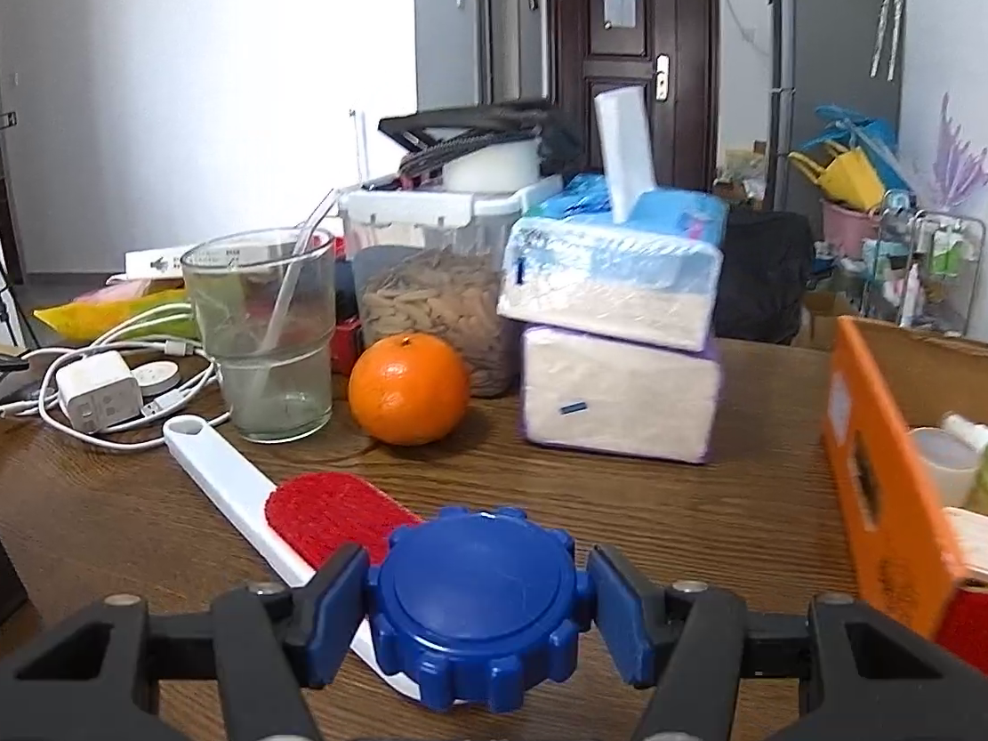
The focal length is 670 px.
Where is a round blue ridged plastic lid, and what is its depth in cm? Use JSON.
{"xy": [474, 608], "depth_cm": 12.5}
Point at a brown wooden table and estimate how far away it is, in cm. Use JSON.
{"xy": [130, 515], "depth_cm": 30.1}
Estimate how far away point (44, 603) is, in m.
0.239
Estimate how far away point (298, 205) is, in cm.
277.2
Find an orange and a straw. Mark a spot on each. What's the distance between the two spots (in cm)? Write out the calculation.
Orange: at (407, 388), depth ~ 33.6 cm
Straw: at (289, 285), depth ~ 33.3 cm
Difference in the image plane ~ 8.2 cm
Depth difference = 33.6 - 33.3 = 0.3 cm
Straight-line distance = sqrt(difference in the image plane**2 + depth difference**2) = sqrt(8.2**2 + 0.3**2) = 8.2 cm
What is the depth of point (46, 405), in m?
0.391
